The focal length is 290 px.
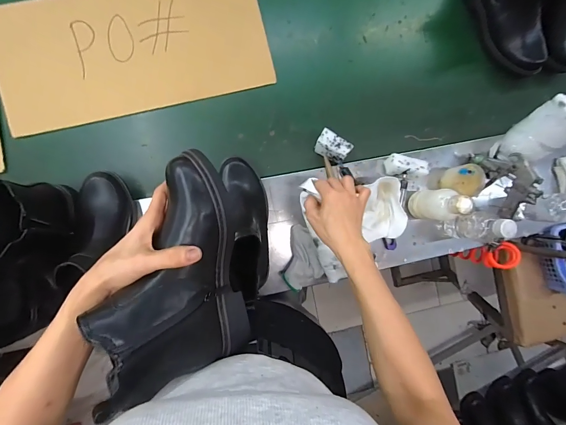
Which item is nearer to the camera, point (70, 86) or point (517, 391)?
point (70, 86)

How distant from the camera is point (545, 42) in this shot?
63.0cm

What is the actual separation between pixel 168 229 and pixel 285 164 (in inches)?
13.50

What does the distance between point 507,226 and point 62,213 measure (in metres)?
0.749

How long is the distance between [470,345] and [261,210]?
156.0cm

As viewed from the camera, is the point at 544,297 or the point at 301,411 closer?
the point at 301,411

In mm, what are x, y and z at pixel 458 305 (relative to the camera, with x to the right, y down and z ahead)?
(920, 485, 1526)

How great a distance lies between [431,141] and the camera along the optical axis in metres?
0.655

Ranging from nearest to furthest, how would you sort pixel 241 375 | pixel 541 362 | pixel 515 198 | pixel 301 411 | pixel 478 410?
pixel 301 411 < pixel 241 375 < pixel 515 198 < pixel 478 410 < pixel 541 362

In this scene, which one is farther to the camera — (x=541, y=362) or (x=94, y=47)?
(x=541, y=362)

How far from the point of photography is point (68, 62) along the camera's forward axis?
568 millimetres

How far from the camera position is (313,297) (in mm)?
1383

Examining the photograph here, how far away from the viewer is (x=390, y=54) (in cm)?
64.6

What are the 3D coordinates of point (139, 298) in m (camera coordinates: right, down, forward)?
(-0.140, 0.084, 0.284)

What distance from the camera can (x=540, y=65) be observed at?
0.645 metres

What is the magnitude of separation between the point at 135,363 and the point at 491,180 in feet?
2.288

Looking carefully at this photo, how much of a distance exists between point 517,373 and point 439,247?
82.1 centimetres

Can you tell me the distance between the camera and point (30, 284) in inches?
18.74

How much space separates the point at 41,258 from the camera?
48.1cm

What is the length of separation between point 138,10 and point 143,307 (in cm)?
60.2

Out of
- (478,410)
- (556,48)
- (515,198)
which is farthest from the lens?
(478,410)

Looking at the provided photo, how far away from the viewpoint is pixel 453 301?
149.3cm

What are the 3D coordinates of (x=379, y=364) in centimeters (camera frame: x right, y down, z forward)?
(12.5, 19.6, 37.5)
